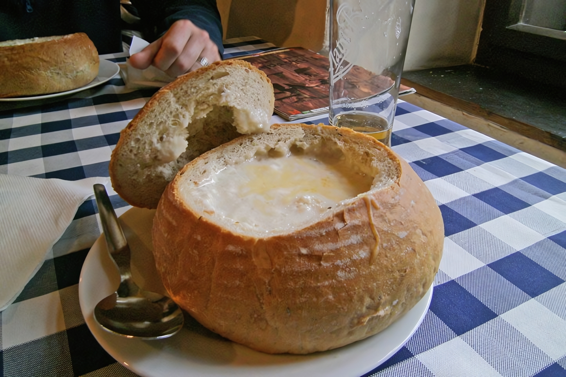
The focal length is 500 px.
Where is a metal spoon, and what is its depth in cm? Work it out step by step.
Location: (129, 296)
Edge pixels: (93, 186), (150, 339)
Size in pixels = √((150 - 93)² + (339 - 186)²) = 163 px
True size ≈ 10.7 cm
Depth = focal length · true size / size in pixels = 500 · 10.7 / 163 = 32.8 cm
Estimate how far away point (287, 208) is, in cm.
36.2
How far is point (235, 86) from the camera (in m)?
0.428
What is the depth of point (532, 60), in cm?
95.0
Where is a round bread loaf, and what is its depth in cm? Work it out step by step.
Location: (307, 257)
Edge pixels: (155, 260), (442, 237)
Size in pixels = √((442 - 155)² + (260 - 237)²) = 288 px
True size ≈ 18.5 cm
Depth = focal length · true size / size in pixels = 500 · 18.5 / 288 = 32.1 cm
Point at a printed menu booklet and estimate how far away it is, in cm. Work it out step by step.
Location: (310, 81)
Edge pixels: (243, 58), (412, 91)
Size in pixels = √((412 - 243)² + (91 - 58)²) = 172 px
True size ≈ 25.7 cm
Depth = focal length · true size / size in pixels = 500 · 25.7 / 172 = 74.7 cm
